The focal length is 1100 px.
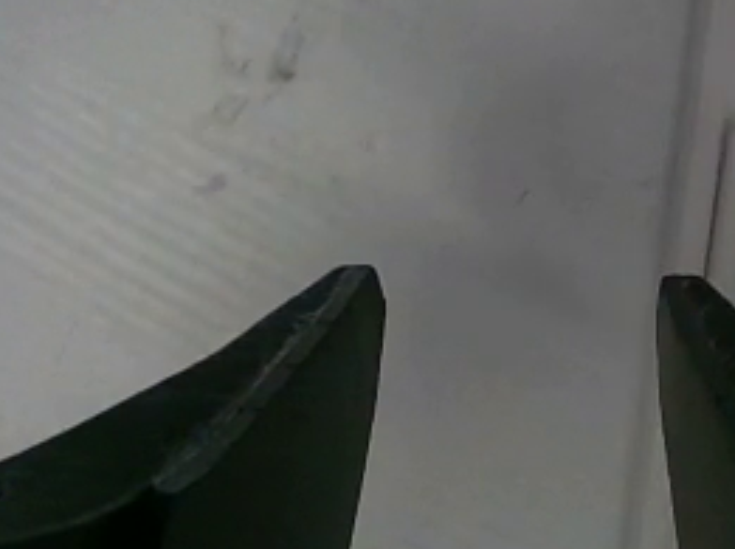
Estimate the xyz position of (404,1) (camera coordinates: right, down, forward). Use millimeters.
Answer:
(6, -41, 164)

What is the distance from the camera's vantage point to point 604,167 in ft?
0.552

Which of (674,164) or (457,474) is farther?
(457,474)

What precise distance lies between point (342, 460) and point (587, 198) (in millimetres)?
62

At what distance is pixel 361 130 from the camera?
173mm

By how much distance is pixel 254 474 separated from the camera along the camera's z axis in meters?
0.098

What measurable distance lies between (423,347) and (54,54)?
74 mm

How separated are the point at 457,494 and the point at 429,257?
0.146ft

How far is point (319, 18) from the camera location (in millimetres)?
167

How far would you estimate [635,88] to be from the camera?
0.163 metres

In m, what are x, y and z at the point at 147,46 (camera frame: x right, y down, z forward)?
(-0.033, -0.035, 0.173)

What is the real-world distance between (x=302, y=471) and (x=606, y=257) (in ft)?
0.253

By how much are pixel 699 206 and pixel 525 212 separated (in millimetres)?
28

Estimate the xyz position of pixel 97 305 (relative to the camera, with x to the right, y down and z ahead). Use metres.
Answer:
(-0.044, 0.005, 0.192)

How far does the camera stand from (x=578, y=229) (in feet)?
0.568

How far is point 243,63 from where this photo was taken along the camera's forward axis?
0.563ft

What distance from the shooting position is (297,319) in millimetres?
126

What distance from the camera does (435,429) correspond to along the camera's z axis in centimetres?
19.1
